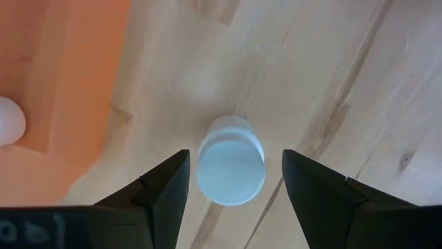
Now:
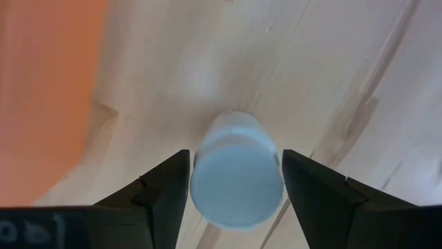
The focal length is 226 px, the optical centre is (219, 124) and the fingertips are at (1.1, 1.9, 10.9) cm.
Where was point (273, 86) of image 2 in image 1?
[263, 93]
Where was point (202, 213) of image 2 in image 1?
[207, 195]
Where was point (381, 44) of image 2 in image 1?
[350, 60]
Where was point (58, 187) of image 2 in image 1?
[78, 183]
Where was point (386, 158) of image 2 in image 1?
[357, 153]
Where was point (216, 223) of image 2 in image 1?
[219, 201]
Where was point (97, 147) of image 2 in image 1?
[113, 147]
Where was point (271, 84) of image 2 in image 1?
[260, 91]
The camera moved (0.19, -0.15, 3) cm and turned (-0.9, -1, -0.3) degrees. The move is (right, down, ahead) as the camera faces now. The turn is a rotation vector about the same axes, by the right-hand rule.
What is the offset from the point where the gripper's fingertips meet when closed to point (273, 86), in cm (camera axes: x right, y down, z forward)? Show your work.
In image 1: (263, 93)
Lens distortion: small
With the camera's turn undone = (263, 93) rotated by (0.9, 1, 0.3) degrees = (267, 90)
Disparity in x = 267 - 273 = -6 px, too small to triangulate
Depth by eye ~ 15.2 cm
Right of the camera = (x - centre x) * depth / focal length = (273 - 219) * 15.2 / 226 = 3.6 cm
Down from the camera = (y - centre y) * depth / focal length = (86 - 124) * 15.2 / 226 = -2.6 cm
Offset = (right, down, depth) - fingertips = (3.6, -2.6, 15.2) - (1.1, 1.9, 10.9) = (2.5, -4.5, 4.3) cm
Would closing now pinch that exact spot? no
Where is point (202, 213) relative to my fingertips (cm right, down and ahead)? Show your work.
In image 1: (207, 195)
Lens distortion: small
With the camera's turn undone = (207, 195) rotated by (0.9, 1, 0.3) degrees = (211, 191)
Disparity in y = 191 - 213 = -22 px
Pixels from centre = 191 - 124 = 67 px
Depth = (focal length * move down - pixels from centre * move ahead) / disparity = (226 * (-0.15) - 67 * 3) / (-22) = (-33.9 - 201) / (-22) = -234.9 / (-22) = 10.7 cm
Right of the camera = (x - centre x) * depth / focal length = (202 - 219) * 10.7 / 226 = -0.8 cm
Down from the camera = (y - centre y) * depth / focal length = (213 - 124) * 10.7 / 226 = 4.2 cm
Offset = (right, down, depth) - fingertips = (-0.8, 4.2, 10.7) - (1.1, 1.9, 10.9) = (-1.9, 2.3, -0.2) cm
Would closing now pinch that exact spot? no
